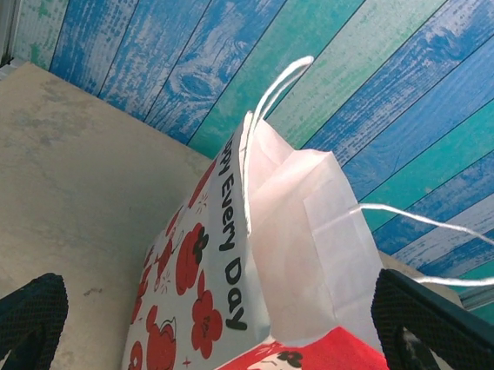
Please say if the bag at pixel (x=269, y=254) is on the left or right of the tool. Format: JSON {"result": "right"}
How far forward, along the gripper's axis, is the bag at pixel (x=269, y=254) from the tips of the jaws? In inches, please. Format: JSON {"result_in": 8.7}
